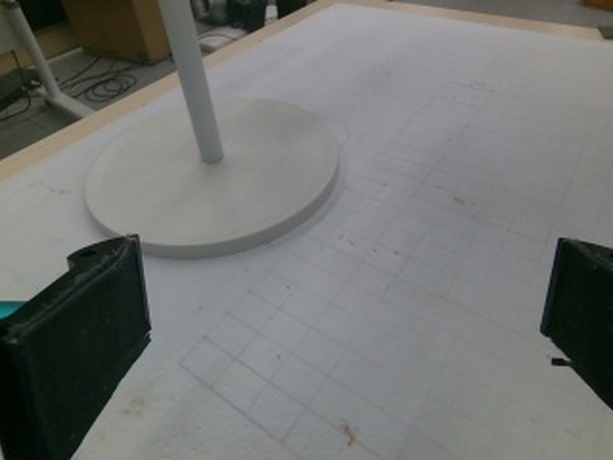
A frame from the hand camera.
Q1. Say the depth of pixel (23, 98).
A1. 193.8 centimetres.

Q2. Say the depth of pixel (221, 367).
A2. 22.7 centimetres.

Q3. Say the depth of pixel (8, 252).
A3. 29.9 centimetres.

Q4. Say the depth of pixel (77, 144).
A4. 40.1 centimetres.

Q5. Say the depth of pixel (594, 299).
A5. 6.9 centimetres.

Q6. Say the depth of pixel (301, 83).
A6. 47.1 centimetres.

